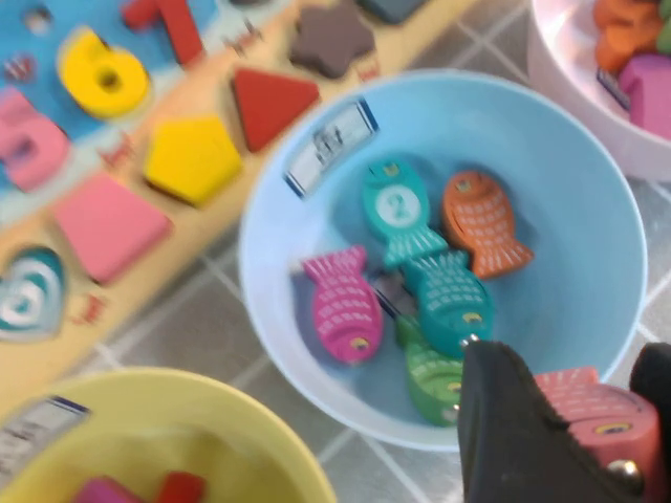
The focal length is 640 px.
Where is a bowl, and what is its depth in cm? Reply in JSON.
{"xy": [587, 210], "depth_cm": 21.3}
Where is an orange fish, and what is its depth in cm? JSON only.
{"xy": [484, 222], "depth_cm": 22.8}
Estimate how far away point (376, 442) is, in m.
0.218
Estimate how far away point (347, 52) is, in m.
0.263
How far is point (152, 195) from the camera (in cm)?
24.5
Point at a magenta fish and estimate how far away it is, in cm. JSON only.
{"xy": [345, 306], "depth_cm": 21.9}
